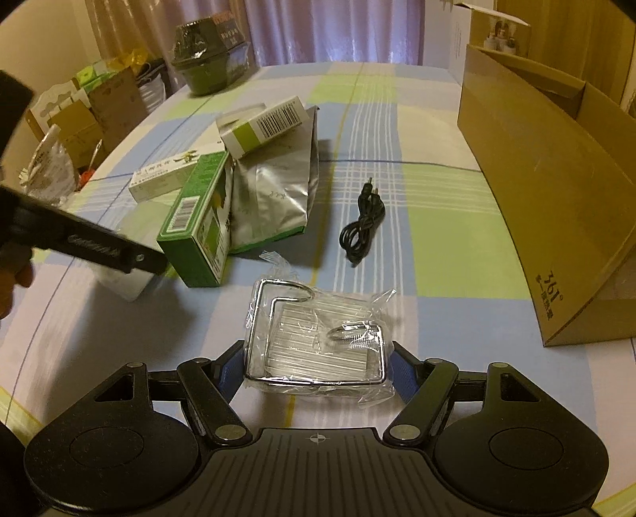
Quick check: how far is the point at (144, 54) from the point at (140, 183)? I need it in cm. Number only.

148.1

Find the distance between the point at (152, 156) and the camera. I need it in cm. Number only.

37.9

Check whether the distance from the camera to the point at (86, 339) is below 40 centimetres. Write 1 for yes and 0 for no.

1

